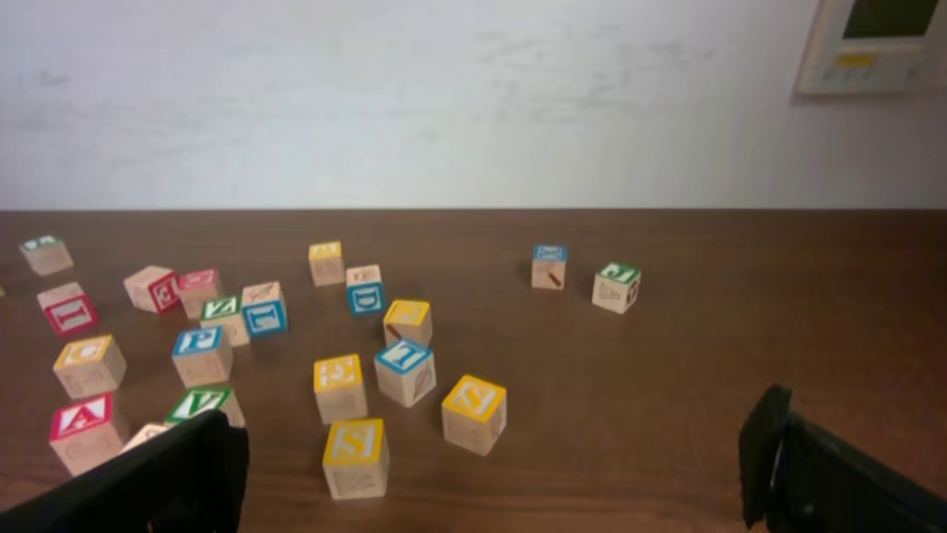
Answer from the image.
Query: Width across the yellow block located at [352, 449], please. (Unit: cm) A rough figure will do.
Result: 3cm wide.
Query: Please tell me the depth of the yellow block located at [352, 449] as seen from the camera. (Unit: cm) A rough figure will do.
Result: About 26cm from the camera.
